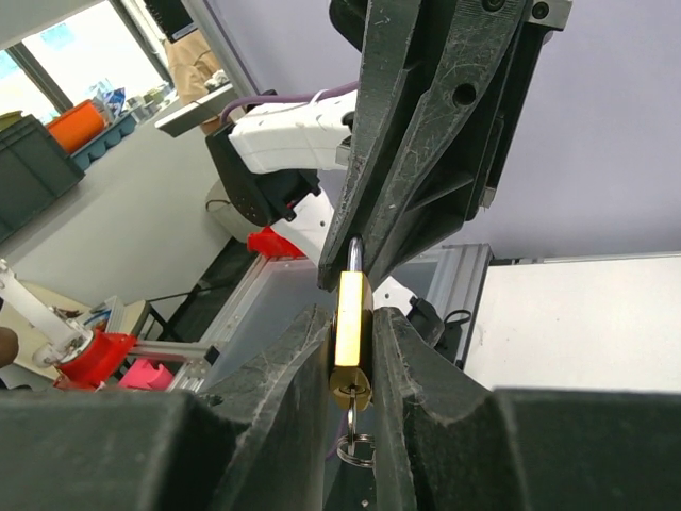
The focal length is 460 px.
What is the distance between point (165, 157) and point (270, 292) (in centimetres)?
185.6

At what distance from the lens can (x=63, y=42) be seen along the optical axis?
2485mm

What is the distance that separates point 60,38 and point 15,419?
10.087 feet

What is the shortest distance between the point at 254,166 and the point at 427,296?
1.451 feet

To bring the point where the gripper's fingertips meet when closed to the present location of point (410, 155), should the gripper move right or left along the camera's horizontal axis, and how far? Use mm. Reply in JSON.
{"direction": "right", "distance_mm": 20}

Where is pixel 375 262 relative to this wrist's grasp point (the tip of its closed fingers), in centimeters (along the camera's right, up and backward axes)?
(0.8, 1.5, -0.8)

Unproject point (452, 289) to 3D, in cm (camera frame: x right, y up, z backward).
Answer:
(19.5, -5.8, -78.9)

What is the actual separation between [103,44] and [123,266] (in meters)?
1.34

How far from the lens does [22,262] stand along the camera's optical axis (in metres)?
1.97

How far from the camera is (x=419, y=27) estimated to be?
0.16 m

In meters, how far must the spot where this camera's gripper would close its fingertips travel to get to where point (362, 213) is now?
0.03

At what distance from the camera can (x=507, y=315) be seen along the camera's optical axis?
0.70 meters

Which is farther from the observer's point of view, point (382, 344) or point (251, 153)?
point (251, 153)

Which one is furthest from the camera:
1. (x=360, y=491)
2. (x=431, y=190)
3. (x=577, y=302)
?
(x=577, y=302)

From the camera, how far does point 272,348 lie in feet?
0.32

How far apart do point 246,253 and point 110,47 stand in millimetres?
1431

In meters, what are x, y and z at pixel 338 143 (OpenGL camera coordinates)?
(-0.001, 0.090, -0.367)

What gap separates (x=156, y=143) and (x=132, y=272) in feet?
2.36

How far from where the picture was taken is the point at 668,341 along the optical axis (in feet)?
1.82

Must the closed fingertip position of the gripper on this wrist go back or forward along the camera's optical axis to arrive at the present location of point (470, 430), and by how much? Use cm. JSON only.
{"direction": "back", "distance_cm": 11.1}

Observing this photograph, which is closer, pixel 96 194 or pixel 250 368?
pixel 250 368

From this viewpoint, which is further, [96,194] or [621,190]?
[96,194]

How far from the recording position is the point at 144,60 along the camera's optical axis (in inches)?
113.37

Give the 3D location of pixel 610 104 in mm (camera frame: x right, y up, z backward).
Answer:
(357, 199, -586)

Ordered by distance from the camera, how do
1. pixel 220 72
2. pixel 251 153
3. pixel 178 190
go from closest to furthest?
pixel 251 153 < pixel 220 72 < pixel 178 190

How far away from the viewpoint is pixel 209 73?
1426 millimetres

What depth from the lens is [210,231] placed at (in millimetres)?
2797
